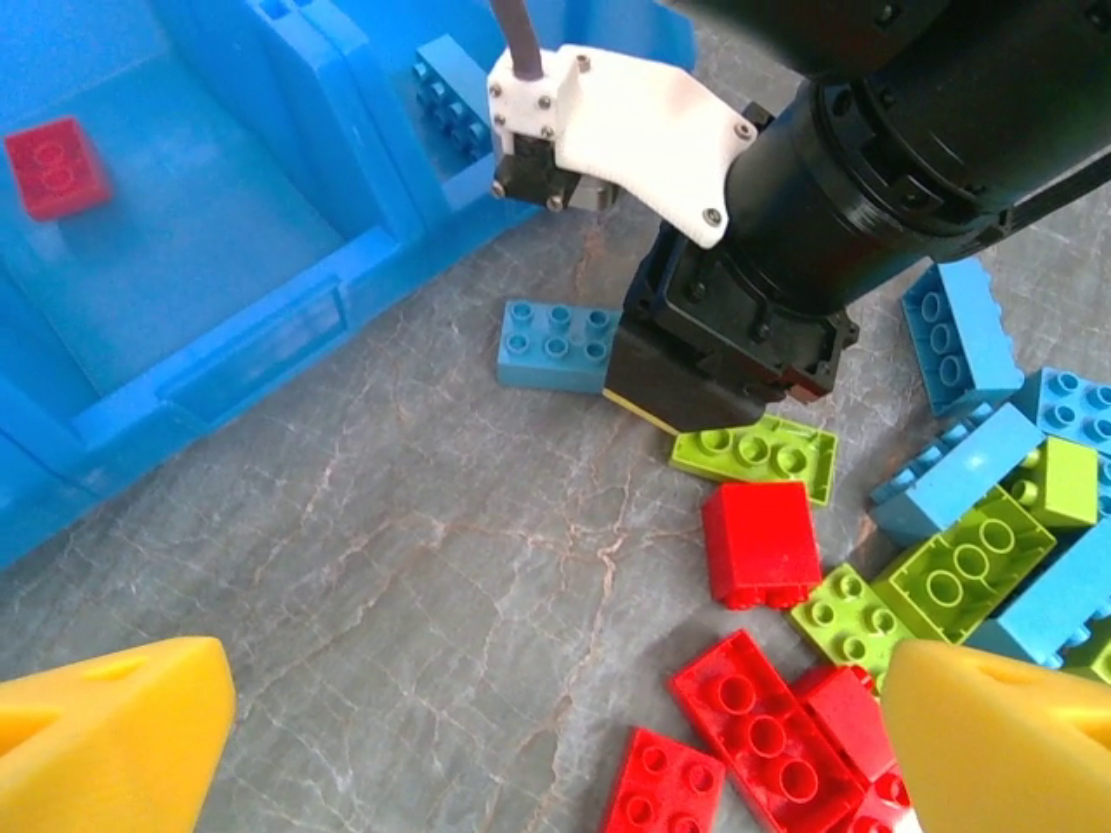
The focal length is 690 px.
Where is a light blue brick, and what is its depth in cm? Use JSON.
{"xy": [974, 452], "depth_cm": 26.1}
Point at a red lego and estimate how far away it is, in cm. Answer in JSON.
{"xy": [761, 545], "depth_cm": 24.3}
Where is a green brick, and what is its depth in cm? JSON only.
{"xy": [946, 582], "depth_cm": 25.4}
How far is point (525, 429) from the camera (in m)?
0.292
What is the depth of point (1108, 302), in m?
0.328
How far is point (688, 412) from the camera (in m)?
0.246
